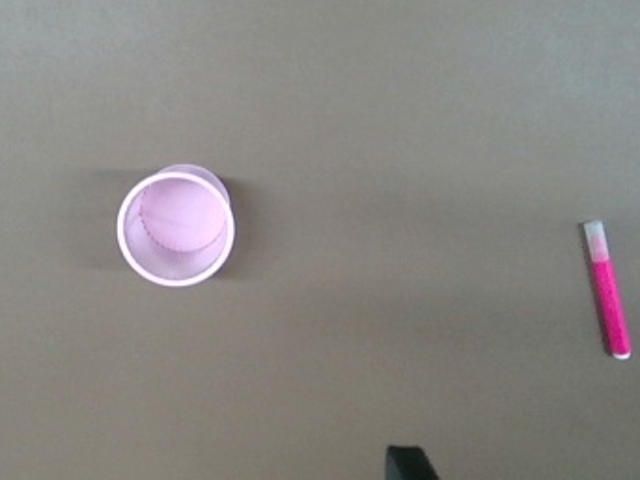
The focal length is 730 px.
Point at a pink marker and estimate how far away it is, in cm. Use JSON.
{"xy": [607, 290], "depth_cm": 65.0}
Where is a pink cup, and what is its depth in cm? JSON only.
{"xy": [174, 228], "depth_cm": 65.3}
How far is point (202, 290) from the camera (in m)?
0.668
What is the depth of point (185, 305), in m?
0.671
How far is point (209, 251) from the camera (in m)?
0.617
